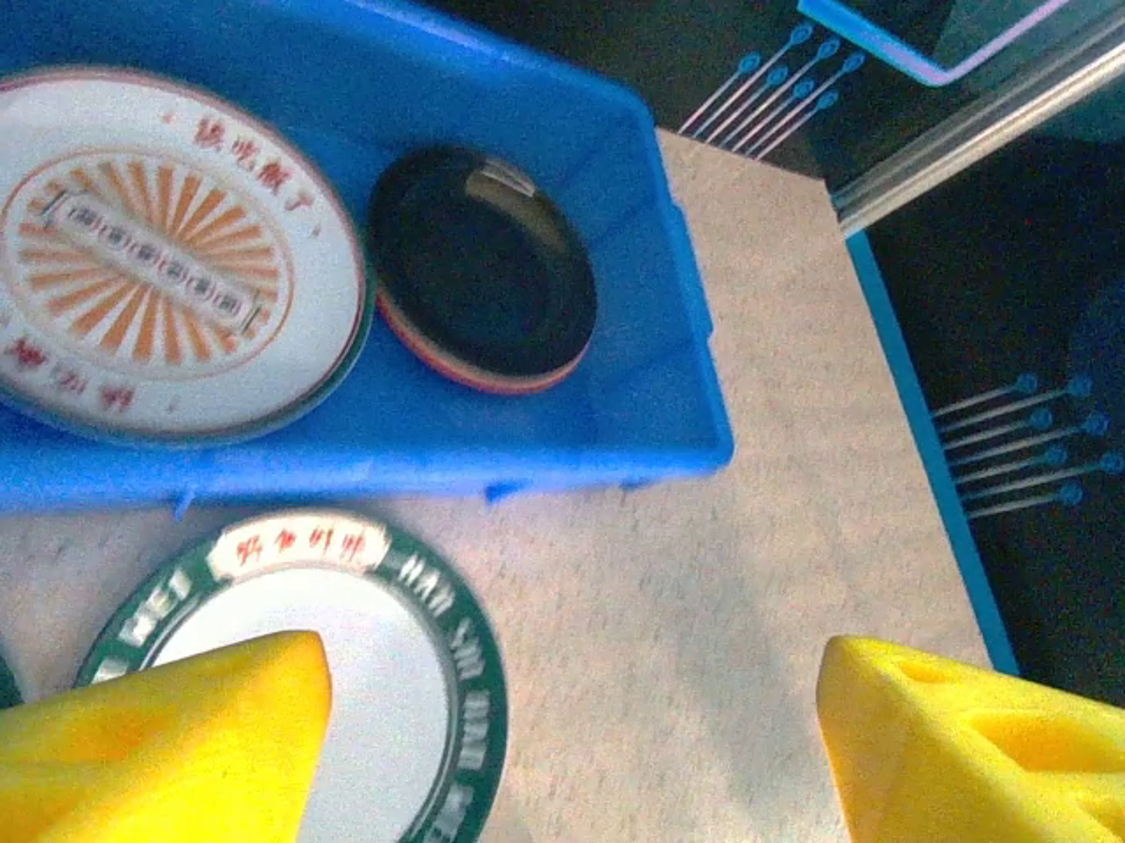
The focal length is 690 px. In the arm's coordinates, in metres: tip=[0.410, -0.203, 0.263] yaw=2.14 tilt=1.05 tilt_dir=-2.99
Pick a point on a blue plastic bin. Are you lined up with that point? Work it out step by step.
Blue plastic bin: pixel (688, 389)
Where the gripper would land, going straight down: (223, 715)
Error right in the image ≈ 0.188 m
Error up in the image ≈ 0.171 m
Image right, in the arm's axes = (cos(yaw), sin(yaw)) = (cos(2.14), sin(2.14)) = (-0.539, 0.842)
Image up, in the arm's axes = (-sin(yaw), cos(yaw)) = (-0.842, -0.539)
Move = error right × image right + error up × image up = 0.188 × (-0.539, 0.842) + 0.171 × (-0.842, -0.539) = (-0.245, 0.066) m
New position = tip + move = (0.410, -0.203) + (-0.245, 0.066) = (0.165, -0.137) m
Length of the move = √((-0.245)² + 0.066²) = 0.254 m
Lined up (within 0.02 m)? 0.254 ≥ 0.02, so no
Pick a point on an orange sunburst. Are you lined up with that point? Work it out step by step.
Orange sunburst: pixel (150, 271)
Where the gripper would land, going straight down: (223, 715)
Error right in the image ≈ -0.071 m
Error up in the image ≈ 0.175 m
Image right, in the arm's axes = (cos(yaw), sin(yaw)) = (cos(2.14), sin(2.14)) = (-0.539, 0.842)
Image up, in the arm's axes = (-sin(yaw), cos(yaw)) = (-0.842, -0.539)
Move = error right × image right + error up × image up = -0.071 × (-0.539, 0.842) + 0.175 × (-0.842, -0.539) = (-0.109, -0.154) m
New position = tip + move = (0.410, -0.203) + (-0.109, -0.154) = (0.301, -0.357) m
Length of the move = √((-0.109)² + (-0.154)²) = 0.189 m
Lined up (within 0.02 m)? 0.189 ≥ 0.02, so no
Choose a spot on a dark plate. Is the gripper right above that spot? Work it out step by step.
Dark plate: pixel (482, 264)
Where the gripper would land, going straight down: (223, 715)
Error right in the image ≈ 0.085 m
Error up in the image ≈ 0.246 m
Image right, in the arm's axes = (cos(yaw), sin(yaw)) = (cos(2.14), sin(2.14)) = (-0.539, 0.842)
Image up, in the arm's axes = (-sin(yaw), cos(yaw)) = (-0.842, -0.539)
Move = error right × image right + error up × image up = 0.085 × (-0.539, 0.842) + 0.246 × (-0.842, -0.539) = (-0.253, -0.061) m
New position = tip + move = (0.410, -0.203) + (-0.253, -0.061) = (0.157, -0.264) m
Length of the move = √((-0.253)² + (-0.061)²) = 0.260 m
Lined up (within 0.02 m)? 0.260 ≥ 0.02, so no
